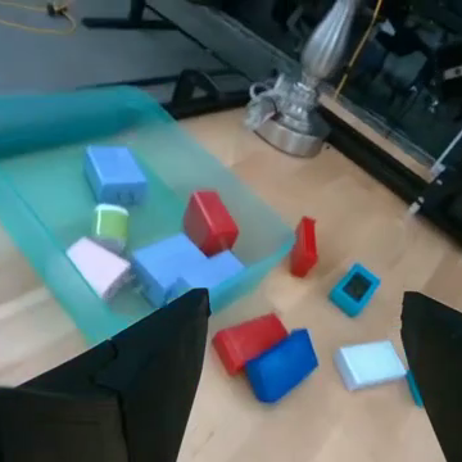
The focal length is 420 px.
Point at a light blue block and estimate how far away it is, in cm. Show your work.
Position in the image: (164, 258)
Opposite edges: (142, 285), (188, 239)
Size in the image = √((188 - 142)² + (285 - 239)²) = 65 px
Actual size ≈ 5.6 cm
Distance = focal length · actual size / size in the image = 420 · 5.6 / 65 = 36.2 cm
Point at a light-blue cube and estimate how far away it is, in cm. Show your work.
Position in the image: (116, 177)
Opposite edges: (86, 176), (144, 176)
Size in the image = 144 - 86 = 58 px
Actual size ≈ 5.6 cm
Distance = focal length · actual size / size in the image = 420 · 5.6 / 58 = 40.6 cm
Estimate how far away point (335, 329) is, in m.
0.408
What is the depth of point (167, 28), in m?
2.982
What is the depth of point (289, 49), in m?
3.225
